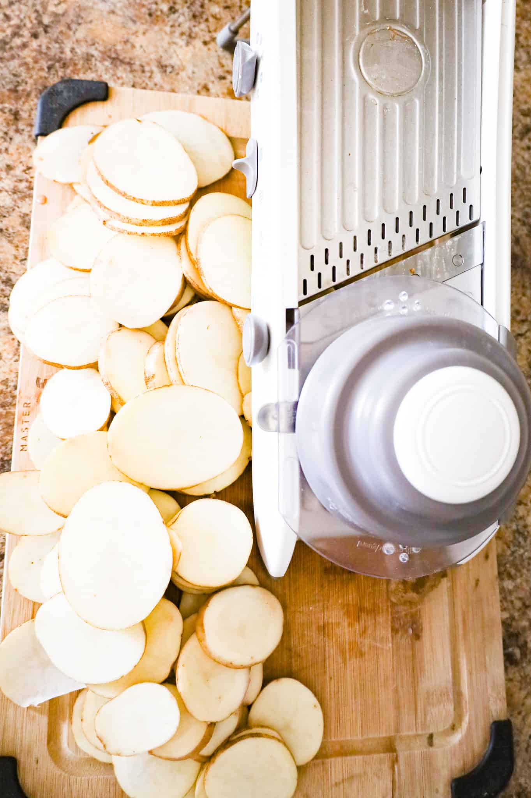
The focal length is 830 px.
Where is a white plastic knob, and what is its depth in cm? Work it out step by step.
Location: (457, 435)
Edge pixels: (449, 502), (465, 366)
Size in the image = √((465 − 449)² + (502 − 366)²) = 137 px
Actual size ≈ 5.6 cm
Distance = focal length × actual size / size in the image = 830 × 5.6 / 137 = 33.9 cm
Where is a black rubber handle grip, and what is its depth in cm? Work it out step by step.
Location: (65, 102)
Edge pixels: (35, 120), (102, 80)
Size in the image = √((102 − 35)² + (120 − 80)²) = 78 px
Actual size ≈ 4.9 cm
Distance = focal length × actual size / size in the image = 830 × 4.9 / 78 = 52.1 cm
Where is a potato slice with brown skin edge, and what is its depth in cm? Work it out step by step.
Location: (175, 437)
Edge pixels: (109, 444), (240, 429)
Size in the image = √((240 − 109)² + (444 − 429)²) = 132 px
Actual size ≈ 7.3 cm
Distance = focal length × actual size / size in the image = 830 × 7.3 / 132 = 45.9 cm
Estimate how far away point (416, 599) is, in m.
0.50
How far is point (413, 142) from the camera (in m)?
0.42
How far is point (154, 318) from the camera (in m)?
0.49
